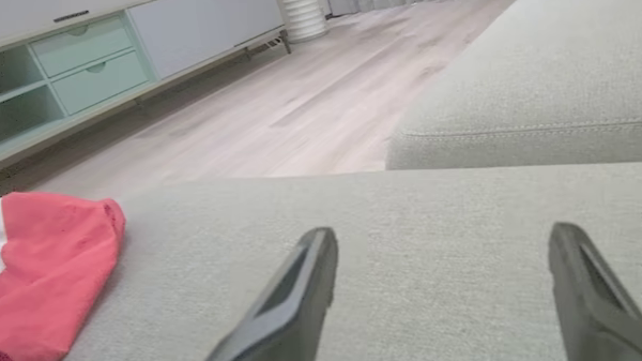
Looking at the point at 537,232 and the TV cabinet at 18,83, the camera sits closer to the point at 537,232.
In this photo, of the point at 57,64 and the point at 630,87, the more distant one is the point at 57,64.
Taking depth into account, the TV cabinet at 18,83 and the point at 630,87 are 7.6 feet apart.
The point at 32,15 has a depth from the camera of 8.2 feet.
